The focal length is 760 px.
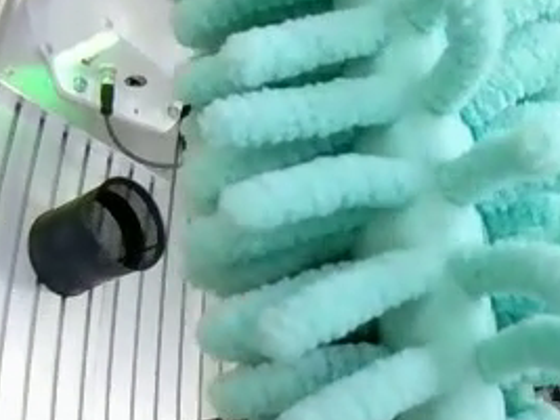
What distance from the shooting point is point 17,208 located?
2.173 feet

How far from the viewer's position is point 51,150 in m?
0.70

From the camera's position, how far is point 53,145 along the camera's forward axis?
70.4 cm

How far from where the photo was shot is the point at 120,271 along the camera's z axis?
0.62m

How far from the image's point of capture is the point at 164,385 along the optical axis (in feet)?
2.41

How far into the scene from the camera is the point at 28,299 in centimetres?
64.1

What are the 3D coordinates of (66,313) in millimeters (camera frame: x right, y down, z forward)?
(-197, 93, 671)

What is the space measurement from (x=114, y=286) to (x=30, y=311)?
0.10 m

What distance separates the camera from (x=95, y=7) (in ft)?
2.19

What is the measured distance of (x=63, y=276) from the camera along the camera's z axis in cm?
63.1

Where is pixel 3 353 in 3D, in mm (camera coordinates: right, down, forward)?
(-235, 118, 603)
